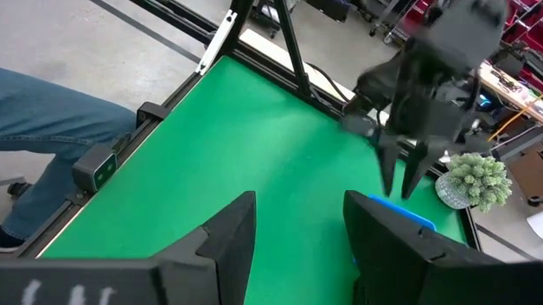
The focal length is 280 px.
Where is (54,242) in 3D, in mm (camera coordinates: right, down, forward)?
(-241, 100, 308)

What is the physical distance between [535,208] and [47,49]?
14.381 feet

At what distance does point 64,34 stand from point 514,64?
144.49 inches

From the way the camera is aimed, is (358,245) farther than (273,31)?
No

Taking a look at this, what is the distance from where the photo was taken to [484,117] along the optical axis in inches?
127.51

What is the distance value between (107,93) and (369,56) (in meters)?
3.023

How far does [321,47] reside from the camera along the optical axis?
3.029 meters

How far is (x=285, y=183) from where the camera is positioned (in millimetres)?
509

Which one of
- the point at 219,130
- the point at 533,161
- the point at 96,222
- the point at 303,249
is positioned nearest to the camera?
the point at 96,222

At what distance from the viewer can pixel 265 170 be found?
0.509 metres

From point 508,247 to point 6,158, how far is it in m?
3.274

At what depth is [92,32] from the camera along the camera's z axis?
176.4 cm

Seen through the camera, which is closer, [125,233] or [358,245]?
[358,245]

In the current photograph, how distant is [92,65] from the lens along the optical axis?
63.29 inches

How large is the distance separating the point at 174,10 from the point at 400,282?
76.0cm

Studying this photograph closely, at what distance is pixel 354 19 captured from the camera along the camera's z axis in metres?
4.119

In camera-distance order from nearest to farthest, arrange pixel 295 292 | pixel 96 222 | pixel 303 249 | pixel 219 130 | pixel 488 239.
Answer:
pixel 96 222
pixel 295 292
pixel 303 249
pixel 219 130
pixel 488 239

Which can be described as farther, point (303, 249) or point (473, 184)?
point (473, 184)

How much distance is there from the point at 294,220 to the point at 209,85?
322mm

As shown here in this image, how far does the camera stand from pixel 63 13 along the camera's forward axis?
175.5 centimetres

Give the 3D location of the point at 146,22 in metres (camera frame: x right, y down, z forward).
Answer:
(-0.914, -0.956, 2.049)

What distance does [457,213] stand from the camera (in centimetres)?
69.4

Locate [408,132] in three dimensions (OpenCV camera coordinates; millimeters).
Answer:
(163, -24, 332)
